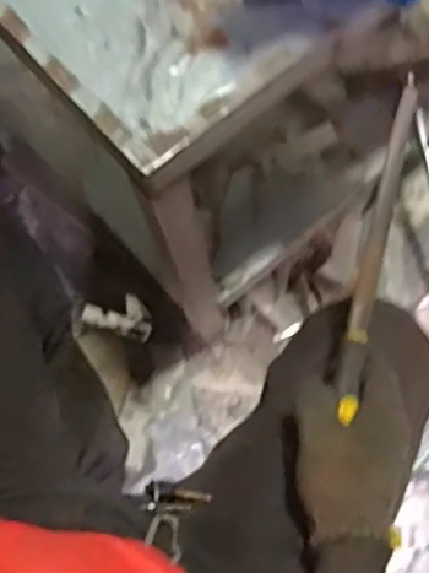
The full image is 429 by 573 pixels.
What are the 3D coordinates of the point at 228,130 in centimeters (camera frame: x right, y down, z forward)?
(1.5, -13.4, 63.7)

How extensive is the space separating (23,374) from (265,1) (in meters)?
0.39

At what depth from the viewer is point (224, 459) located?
57.8cm

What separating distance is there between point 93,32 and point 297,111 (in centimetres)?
46.3

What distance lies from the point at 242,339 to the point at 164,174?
19.03 inches

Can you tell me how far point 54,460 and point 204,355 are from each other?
0.54 m

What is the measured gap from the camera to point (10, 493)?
1.737ft

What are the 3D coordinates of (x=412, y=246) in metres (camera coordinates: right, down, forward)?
(0.324, -0.064, 1.123)

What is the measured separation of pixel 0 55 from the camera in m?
1.15

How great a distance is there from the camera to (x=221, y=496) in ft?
1.79

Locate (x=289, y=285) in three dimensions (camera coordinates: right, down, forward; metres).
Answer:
(0.121, 0.001, 1.100)

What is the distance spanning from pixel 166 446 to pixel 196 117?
0.56m

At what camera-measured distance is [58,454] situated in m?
0.56

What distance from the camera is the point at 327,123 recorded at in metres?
1.05

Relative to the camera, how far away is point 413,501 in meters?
0.98

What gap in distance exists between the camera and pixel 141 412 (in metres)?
1.06

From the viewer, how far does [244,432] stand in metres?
0.59
